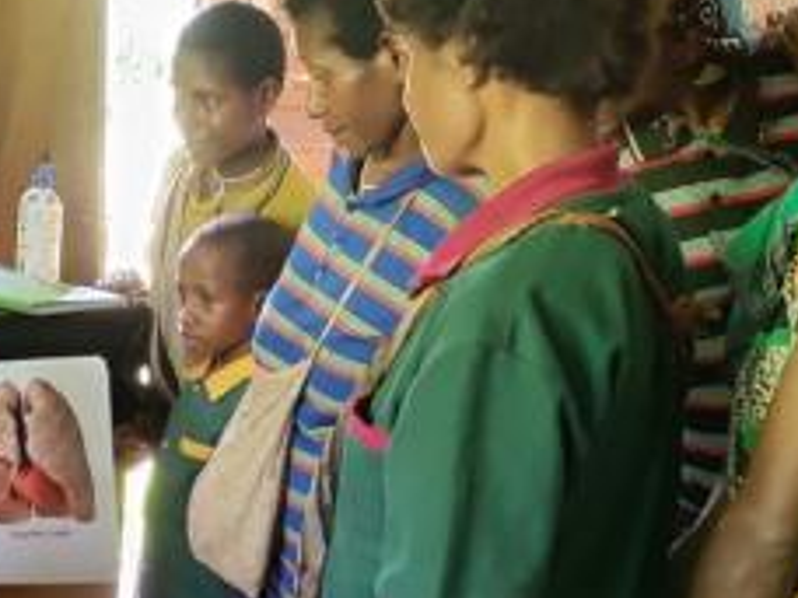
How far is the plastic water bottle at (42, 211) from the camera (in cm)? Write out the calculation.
Edge pixels: (46, 155), (41, 281)
Real size ≈ 24.3 cm
Size in pixels = sqrt((46 - 41)^2 + (281 - 155)^2) = 126 px
Focal length ≈ 1280 px
Depth = focal length * real size / size in pixels = 1280 * 24.3 / 126 = 246.9 cm
